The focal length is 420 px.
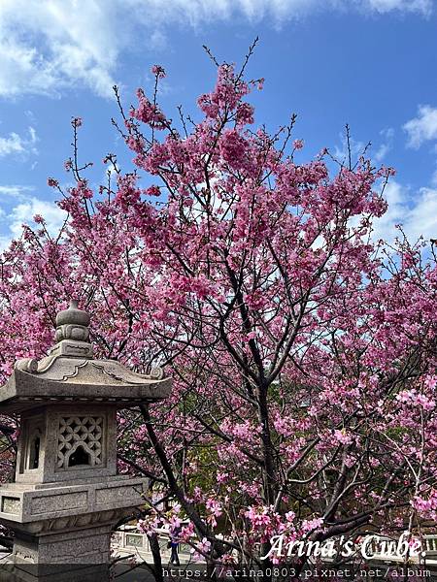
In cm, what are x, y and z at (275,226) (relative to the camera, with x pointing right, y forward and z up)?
(75, 550, 85)

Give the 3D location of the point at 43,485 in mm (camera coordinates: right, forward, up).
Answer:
(-1512, 3584, -1680)

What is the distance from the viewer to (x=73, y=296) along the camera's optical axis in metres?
6.84

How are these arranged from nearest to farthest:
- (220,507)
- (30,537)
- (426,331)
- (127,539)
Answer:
(30,537)
(220,507)
(426,331)
(127,539)

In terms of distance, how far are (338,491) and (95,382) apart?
3.94 m

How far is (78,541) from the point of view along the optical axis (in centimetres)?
374

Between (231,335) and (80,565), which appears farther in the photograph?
(231,335)

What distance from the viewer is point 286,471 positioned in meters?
5.07

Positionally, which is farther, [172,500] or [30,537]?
[172,500]

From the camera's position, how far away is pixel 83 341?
14.4 feet

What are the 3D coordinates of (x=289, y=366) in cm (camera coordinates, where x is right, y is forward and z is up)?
(158, 919, -166)

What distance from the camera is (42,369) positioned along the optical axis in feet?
12.3

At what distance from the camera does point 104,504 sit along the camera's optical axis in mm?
3756

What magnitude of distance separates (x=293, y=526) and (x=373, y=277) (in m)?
4.80

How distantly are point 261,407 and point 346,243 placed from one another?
2928mm

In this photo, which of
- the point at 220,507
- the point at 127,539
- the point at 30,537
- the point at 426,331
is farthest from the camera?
the point at 127,539

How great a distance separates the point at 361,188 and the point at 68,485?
504 centimetres

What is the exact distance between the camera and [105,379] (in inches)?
158

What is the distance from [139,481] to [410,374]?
460 centimetres

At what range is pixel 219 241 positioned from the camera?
17.0ft

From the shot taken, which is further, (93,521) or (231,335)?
(231,335)

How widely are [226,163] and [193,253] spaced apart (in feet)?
4.36

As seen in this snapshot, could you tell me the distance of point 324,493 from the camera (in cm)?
680
